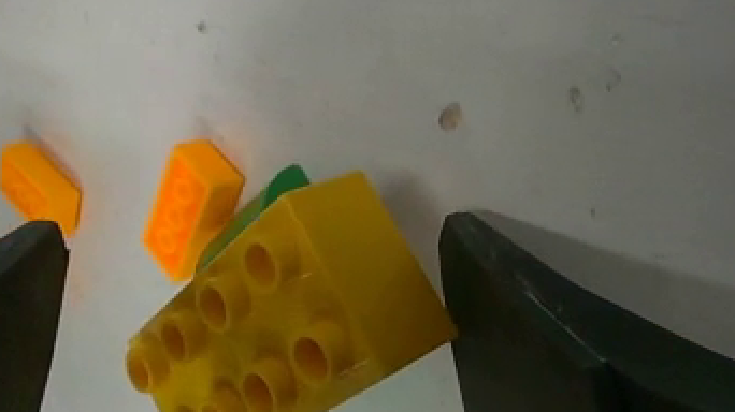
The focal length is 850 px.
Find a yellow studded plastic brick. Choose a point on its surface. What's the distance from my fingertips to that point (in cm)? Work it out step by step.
Where the fingertips would meet: at (251, 233), depth ≈ 14.9 cm
Yellow studded plastic brick: at (316, 301), depth ≈ 13.0 cm
Forward = object depth - fingertip depth = 13.0 - 14.9 = -1.9 cm
Right of the fingertips ≈ 1.1 cm
Down from the fingertips ≈ 0.8 cm
Straight-line distance = sqrt(forward^2 + right^2 + down^2) = sqrt((-1.9)^2 + 1.1^2 + 0.8^2) = 2.3 cm
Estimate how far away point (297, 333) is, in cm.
13.0
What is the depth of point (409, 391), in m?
0.170
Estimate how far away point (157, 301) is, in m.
0.231
